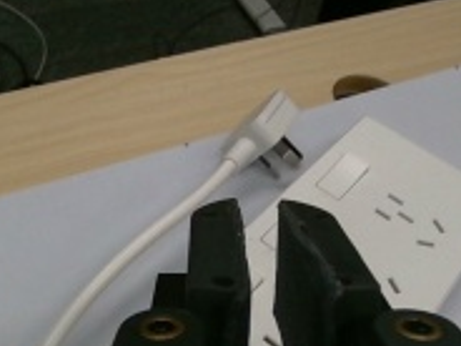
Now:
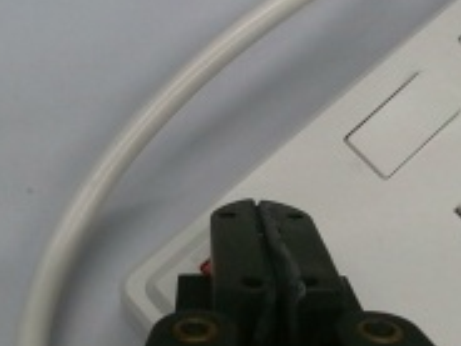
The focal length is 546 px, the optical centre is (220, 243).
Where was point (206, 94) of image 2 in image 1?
[119, 285]
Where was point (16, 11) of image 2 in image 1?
out of view
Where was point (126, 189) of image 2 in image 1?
out of view
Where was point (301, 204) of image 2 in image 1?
hidden
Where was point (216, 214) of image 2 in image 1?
on the gripper
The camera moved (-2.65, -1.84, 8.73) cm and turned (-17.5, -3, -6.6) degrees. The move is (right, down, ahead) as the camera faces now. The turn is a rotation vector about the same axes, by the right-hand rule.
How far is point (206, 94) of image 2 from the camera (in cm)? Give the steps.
In image 1: (119, 285)
Lens distortion: small
With the camera's turn undone = (119, 285) rotated by (17.5, 3, 6.6) degrees = (152, 106)
Shift in x = 152 - 206 = -54 px
Pixels from centre = 152 - 220 = -68 px
Depth = (focal length * move right - pixels from centre * move ahead) / shift = (546 * (-2.65) - (-68) * 8.73) / (-54) = (-1446.9 - (-593.64)) / (-54) = -853.26 / (-54) = 15.8 cm
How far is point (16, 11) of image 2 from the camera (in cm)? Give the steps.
In image 1: out of view, so can't triangulate
Depth ~ 15.5 cm
